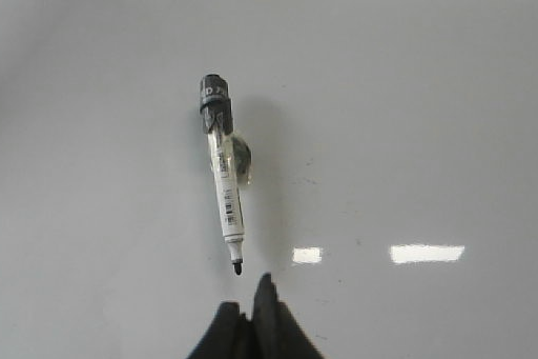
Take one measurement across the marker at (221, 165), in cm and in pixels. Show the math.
True size ≈ 12.1 cm
Edges: (212, 75), (231, 261)
Size in pixels = sqrt((231 - 212)^2 + (261 - 75)^2) = 187 px
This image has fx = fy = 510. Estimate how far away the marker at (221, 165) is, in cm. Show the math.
Distance = focal length * true size / size in pixels = 510 * 12.1 / 187 = 33.0 cm
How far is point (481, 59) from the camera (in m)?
0.381
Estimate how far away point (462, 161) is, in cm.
36.9
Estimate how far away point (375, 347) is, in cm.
35.0
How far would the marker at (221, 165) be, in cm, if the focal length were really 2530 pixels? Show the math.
Distance = focal length * true size / size in pixels = 2530 * 12.1 / 187 = 163.7 cm
